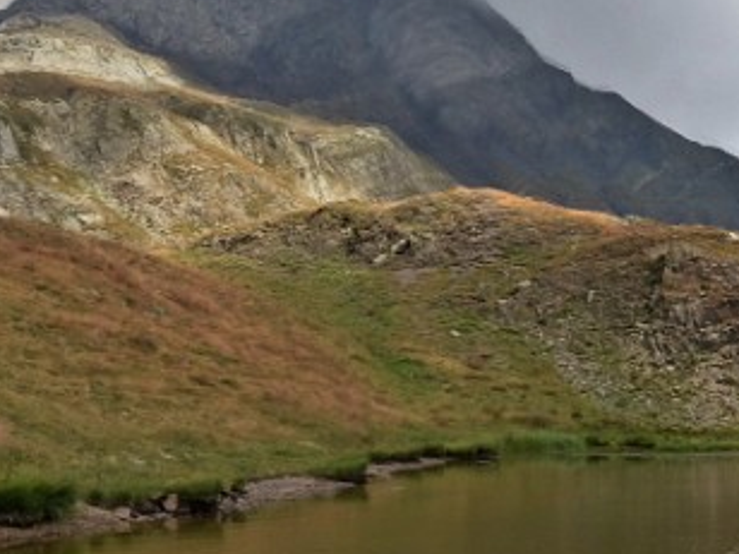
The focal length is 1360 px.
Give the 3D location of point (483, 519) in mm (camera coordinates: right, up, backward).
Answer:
(3369, -6728, -37463)

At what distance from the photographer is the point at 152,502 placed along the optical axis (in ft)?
125

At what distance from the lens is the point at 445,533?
33988 mm

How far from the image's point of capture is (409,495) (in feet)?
149

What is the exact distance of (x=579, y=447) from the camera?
69797mm

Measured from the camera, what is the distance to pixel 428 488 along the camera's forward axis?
159ft

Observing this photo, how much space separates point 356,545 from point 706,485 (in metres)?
22.0

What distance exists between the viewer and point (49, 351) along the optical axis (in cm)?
5076

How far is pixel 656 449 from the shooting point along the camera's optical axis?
7241cm

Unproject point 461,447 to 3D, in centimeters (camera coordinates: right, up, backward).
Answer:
(469, -799, -6340)

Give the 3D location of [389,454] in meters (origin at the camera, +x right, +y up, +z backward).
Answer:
(1.23, -7.56, -57.96)

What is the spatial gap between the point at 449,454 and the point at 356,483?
1353 centimetres

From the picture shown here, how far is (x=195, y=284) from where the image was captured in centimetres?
8109

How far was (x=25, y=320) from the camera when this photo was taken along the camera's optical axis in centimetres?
5324

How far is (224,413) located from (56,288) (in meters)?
11.9
